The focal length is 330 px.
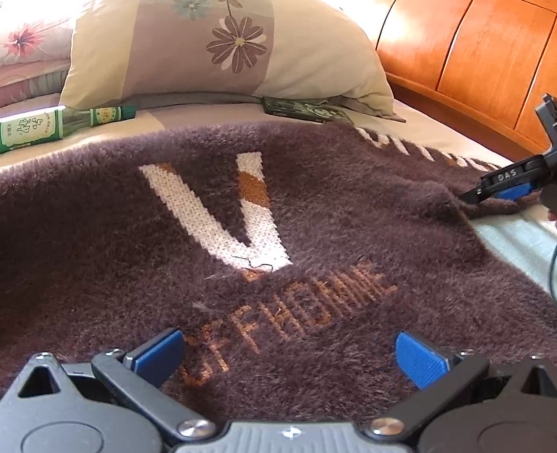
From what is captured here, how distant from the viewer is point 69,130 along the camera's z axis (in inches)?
14.59

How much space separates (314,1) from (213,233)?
1.983ft

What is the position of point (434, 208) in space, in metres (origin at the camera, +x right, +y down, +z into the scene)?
(0.145, -0.019, 0.280)

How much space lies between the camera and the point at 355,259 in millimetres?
228

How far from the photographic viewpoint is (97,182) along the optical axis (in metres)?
0.203

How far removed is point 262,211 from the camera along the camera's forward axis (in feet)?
0.821

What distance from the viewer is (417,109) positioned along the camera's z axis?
84.7 centimetres

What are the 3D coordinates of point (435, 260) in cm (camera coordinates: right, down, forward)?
(12.6, 2.6, 24.1)

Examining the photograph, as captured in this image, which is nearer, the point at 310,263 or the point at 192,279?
the point at 192,279

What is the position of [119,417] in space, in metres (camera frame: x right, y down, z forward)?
(-0.037, 0.042, 0.058)

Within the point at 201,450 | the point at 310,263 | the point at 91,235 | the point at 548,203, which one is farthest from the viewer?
the point at 548,203

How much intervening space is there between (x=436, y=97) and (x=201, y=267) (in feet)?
2.826

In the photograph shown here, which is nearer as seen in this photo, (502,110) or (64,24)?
(64,24)

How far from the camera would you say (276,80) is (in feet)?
1.766

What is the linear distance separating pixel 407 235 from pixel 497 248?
14.1 cm

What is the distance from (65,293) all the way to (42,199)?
69 mm

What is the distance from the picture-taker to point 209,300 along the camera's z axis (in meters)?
0.178

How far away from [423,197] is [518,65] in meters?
0.667

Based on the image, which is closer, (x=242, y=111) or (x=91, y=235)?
(x=91, y=235)

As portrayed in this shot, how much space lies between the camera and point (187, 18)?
43.2 cm

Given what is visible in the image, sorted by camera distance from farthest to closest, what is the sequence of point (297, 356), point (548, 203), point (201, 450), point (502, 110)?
1. point (502, 110)
2. point (548, 203)
3. point (297, 356)
4. point (201, 450)

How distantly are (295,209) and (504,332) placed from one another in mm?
190

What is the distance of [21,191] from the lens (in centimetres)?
16.8
